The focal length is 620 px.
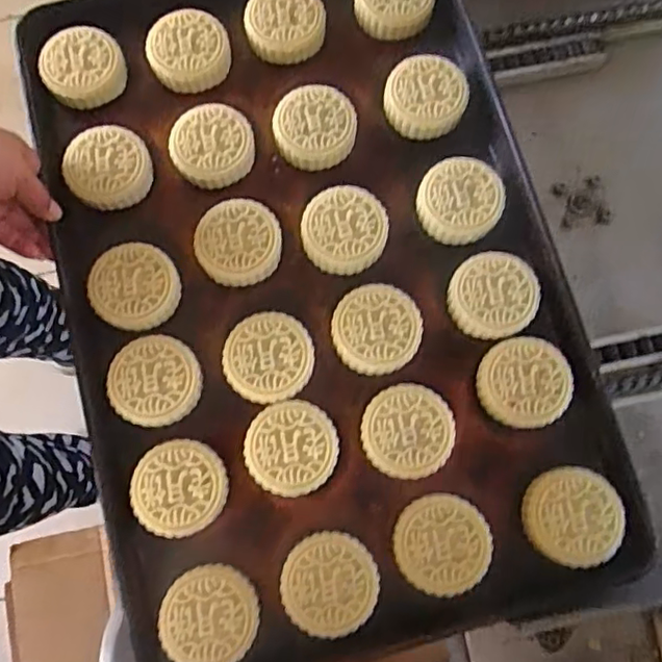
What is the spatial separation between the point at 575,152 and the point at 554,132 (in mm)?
33

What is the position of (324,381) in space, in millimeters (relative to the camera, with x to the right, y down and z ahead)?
(-6, 42, 518)

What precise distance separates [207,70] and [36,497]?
23.76 inches

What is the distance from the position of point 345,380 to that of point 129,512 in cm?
20.1

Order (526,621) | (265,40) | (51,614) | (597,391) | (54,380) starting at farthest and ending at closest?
(54,380), (51,614), (265,40), (597,391), (526,621)

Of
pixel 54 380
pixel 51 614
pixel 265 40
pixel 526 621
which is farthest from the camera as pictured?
pixel 54 380

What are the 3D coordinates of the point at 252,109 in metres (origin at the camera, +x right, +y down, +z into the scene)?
(-0.072, -0.202, 0.569)

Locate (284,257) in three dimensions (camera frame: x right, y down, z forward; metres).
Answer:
(-0.040, -0.064, 0.543)

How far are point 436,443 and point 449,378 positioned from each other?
0.059m

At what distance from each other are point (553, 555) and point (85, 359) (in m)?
0.401

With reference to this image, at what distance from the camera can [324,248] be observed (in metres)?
0.518

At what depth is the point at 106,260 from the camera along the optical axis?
1.684 ft

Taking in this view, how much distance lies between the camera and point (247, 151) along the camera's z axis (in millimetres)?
539

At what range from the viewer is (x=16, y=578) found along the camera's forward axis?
2.082 ft

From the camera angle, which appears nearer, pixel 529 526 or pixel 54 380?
pixel 529 526

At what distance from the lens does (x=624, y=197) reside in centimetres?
67.4

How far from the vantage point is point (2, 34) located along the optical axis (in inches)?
53.97

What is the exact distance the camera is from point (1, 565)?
1.162m

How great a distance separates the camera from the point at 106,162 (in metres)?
0.531

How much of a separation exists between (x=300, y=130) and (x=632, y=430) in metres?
0.387

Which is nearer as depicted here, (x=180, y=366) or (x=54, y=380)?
(x=180, y=366)

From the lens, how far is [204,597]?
1.511ft

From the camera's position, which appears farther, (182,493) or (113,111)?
(113,111)
